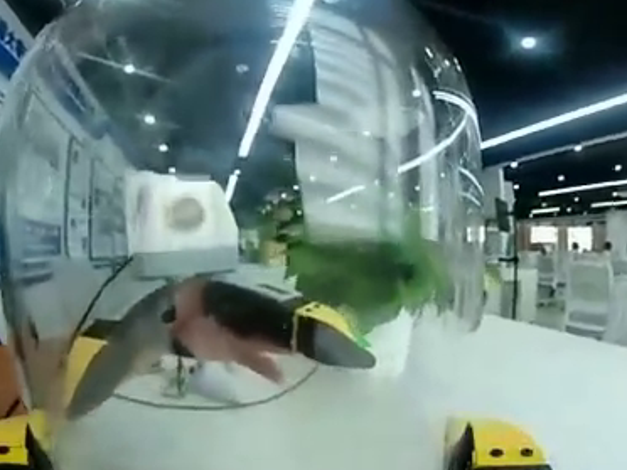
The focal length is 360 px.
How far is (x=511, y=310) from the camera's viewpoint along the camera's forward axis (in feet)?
11.39

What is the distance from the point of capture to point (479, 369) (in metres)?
0.61

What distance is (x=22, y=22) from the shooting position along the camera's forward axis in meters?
1.55

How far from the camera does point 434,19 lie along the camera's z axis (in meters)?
2.44

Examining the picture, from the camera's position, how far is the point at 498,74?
295.9cm

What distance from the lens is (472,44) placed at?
2.64 meters

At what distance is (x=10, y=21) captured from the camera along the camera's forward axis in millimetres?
1400

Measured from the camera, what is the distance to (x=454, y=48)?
2750 millimetres

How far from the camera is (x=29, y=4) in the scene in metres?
1.55
